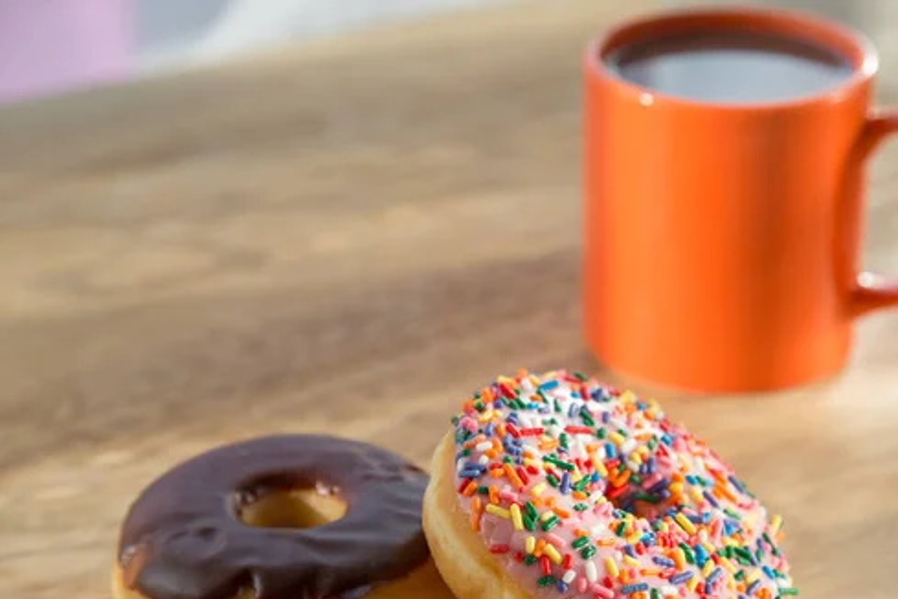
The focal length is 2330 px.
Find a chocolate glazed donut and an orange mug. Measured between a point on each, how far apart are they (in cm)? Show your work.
Chocolate glazed donut: at (281, 570), depth ≈ 55.0 cm
Orange mug: at (740, 201), depth ≈ 65.8 cm
Gap across the image ≈ 15.1 cm
Depth gap = 65.8 - 55.0 = 10.8 cm
Total distance = √(gap across the image² + depth gap²) = √(15.1² + 10.8²) = 18.6 cm
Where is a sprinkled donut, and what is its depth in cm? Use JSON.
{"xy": [605, 541], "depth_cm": 54.7}
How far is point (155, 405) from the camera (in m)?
0.682
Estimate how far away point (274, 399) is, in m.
0.686
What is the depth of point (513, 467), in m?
0.551
